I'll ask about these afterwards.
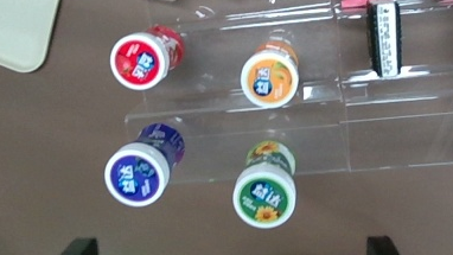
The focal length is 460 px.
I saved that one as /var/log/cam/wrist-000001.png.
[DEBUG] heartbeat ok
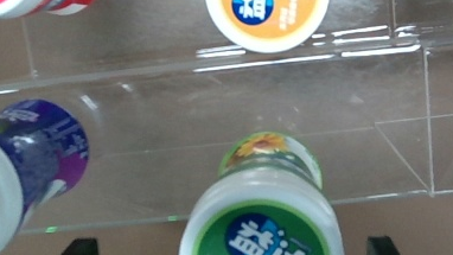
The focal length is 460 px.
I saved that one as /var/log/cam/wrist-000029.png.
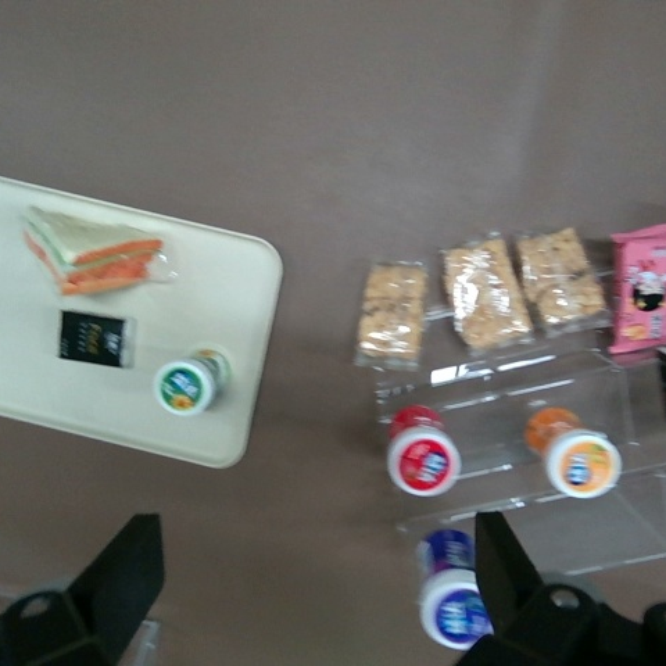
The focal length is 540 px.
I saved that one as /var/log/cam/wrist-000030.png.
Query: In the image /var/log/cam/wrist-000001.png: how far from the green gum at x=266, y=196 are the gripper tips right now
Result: 9.7 inches
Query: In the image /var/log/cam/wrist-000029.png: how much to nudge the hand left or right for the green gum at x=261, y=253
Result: 0.3 inches right
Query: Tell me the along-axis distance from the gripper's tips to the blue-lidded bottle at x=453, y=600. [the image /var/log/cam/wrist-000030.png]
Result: 8.2 inches
